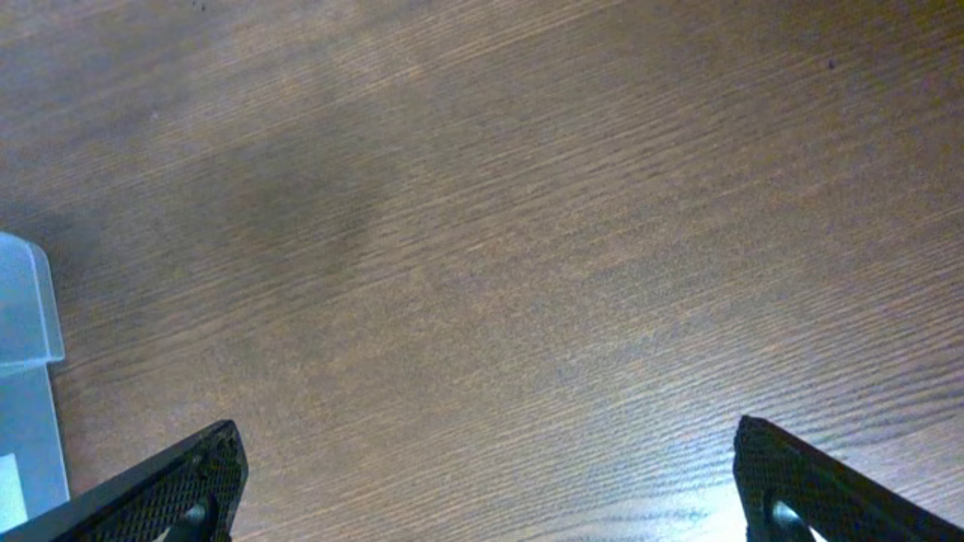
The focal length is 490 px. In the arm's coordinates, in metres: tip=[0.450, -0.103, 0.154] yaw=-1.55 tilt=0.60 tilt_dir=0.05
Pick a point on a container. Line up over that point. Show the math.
Container: pixel (23, 315)
Spot straight below the gripper: (485, 390)
Gap right in the image ≈ -0.248 m
Gap up in the image ≈ 0.037 m
Image right, in the arm's axes = (cos(yaw), sin(yaw)) = (cos(-1.55), sin(-1.55)) = (0.021, -1.000)
Image up, in the arm's axes = (-sin(yaw), cos(yaw)) = (1.000, 0.021)
Move = gap right · image right + gap up · image up = -0.248 · (0.021, -1.000) + 0.037 · (1.000, 0.021) = (0.032, 0.249) m
Target = tip + move = (0.450, -0.103) + (0.032, 0.249) = (0.482, 0.146) m
Distance to move = √(0.032² + 0.249²) = 0.251 m
Lined up before moving (within 0.02 m)? 0.251 ≥ 0.02, so no
